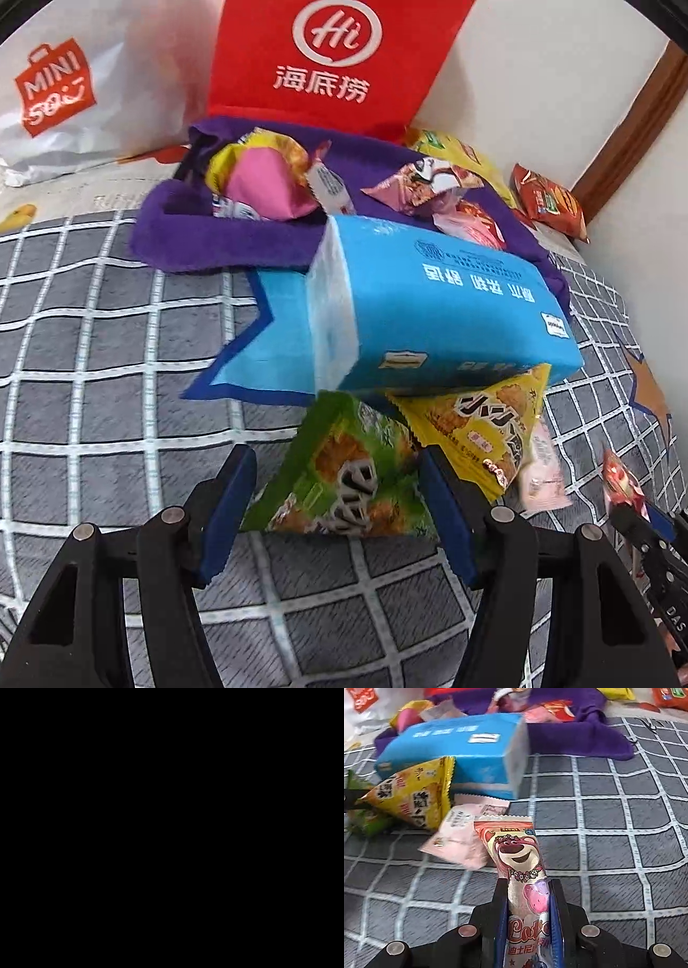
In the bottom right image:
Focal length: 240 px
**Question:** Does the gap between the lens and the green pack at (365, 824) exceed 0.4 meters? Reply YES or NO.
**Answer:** NO

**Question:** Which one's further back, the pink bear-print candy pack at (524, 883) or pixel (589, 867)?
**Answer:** pixel (589, 867)

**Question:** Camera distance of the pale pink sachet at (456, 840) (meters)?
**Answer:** 0.180 meters

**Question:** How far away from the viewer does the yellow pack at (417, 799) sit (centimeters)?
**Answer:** 18.9 centimeters

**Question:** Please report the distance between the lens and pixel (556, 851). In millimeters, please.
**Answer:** 179 millimeters

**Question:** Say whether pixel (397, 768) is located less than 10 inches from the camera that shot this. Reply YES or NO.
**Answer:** YES

